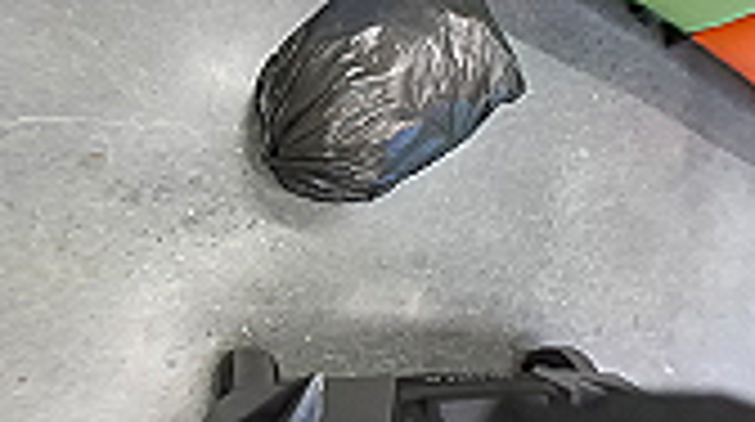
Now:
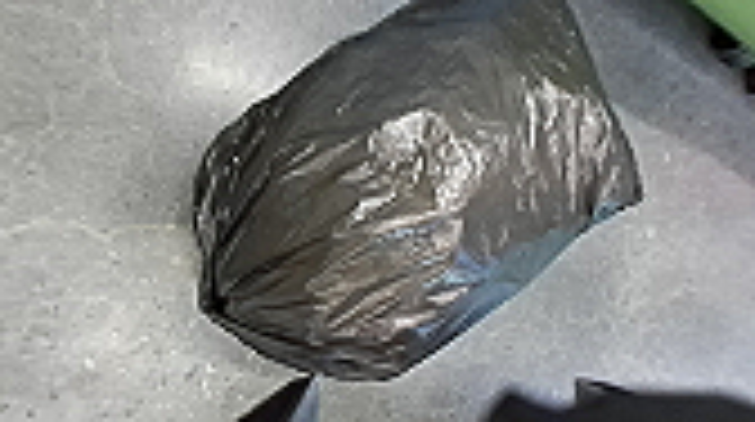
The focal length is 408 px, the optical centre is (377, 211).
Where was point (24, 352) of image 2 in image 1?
[154, 200]
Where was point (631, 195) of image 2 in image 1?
[514, 84]
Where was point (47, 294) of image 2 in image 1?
[166, 166]
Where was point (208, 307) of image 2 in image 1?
[268, 156]
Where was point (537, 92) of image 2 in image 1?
[442, 16]
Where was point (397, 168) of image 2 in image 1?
[365, 54]
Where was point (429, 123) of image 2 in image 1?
[382, 31]
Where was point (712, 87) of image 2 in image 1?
[633, 42]
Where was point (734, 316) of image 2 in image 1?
[665, 225]
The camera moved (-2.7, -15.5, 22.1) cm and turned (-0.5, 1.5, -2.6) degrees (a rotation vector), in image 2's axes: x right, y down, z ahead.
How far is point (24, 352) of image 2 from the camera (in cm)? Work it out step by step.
In image 1: (154, 200)
Lens distortion: small
Without the rotation = (154, 200) rotated by (0.5, -1.5, 2.6) degrees = (141, 186)
Parallax in y = 186 - 352 = -166 px
Pixels from centre = 186 - 211 = -25 px
Depth = (focal length · move down - pixels from centre · move ahead) / parallax = (408 · (-15.5) - (-25) · 22.1) / (-166) = (-6324 - (-552.5)) / (-166) = -5771.5 / (-166) = 34.8 cm
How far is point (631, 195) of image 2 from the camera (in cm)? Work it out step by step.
In image 1: (514, 84)
Lens distortion: small
Without the rotation = (514, 84) rotated by (0.5, -1.5, 2.6) degrees = (508, 87)
Parallax in x = 508 - 631 = -123 px
Pixels from centre = 508 - 377 = 131 px
Depth = (focal length · move right - pixels from centre · move ahead) / parallax = (408 · (-2.7) - 131 · 22.1) / (-123) = (-1101.6 - 2895.1) / (-123) = -3996.7 / (-123) = 32.5 cm
